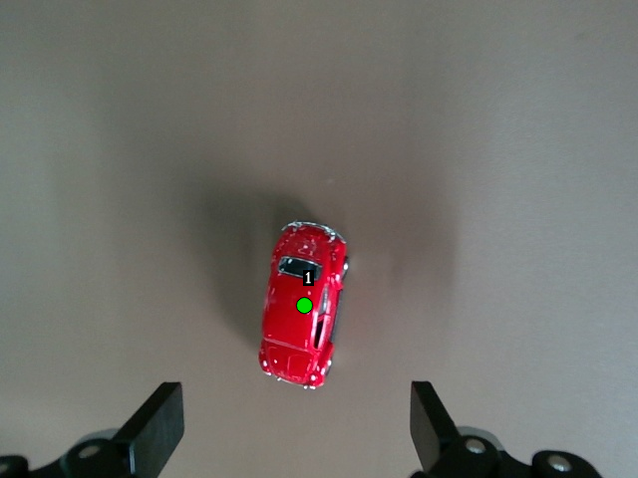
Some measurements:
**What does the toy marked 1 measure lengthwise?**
3.8 inches.

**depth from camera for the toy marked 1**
8.4 inches.

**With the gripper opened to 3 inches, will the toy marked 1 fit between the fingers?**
Yes.

